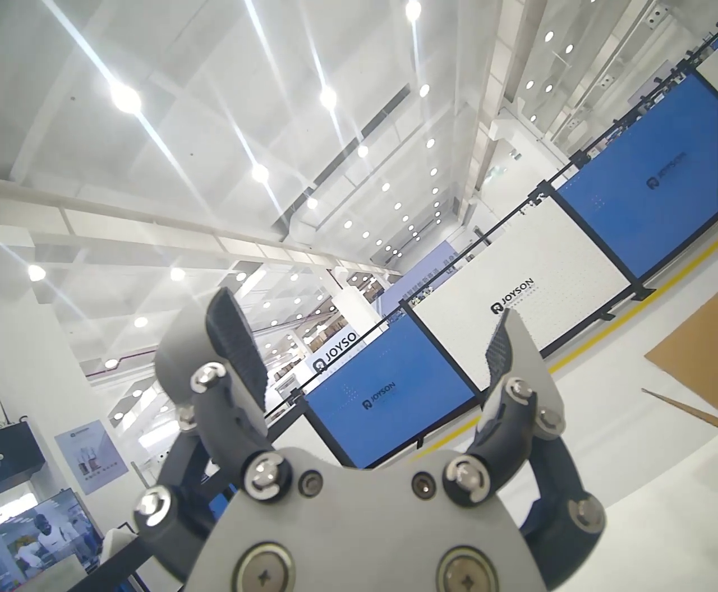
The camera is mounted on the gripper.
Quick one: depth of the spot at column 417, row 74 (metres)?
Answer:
It's 8.043 m away.
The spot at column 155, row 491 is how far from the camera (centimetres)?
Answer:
15.1 cm, roughly.
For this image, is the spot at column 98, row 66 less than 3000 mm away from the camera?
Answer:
No
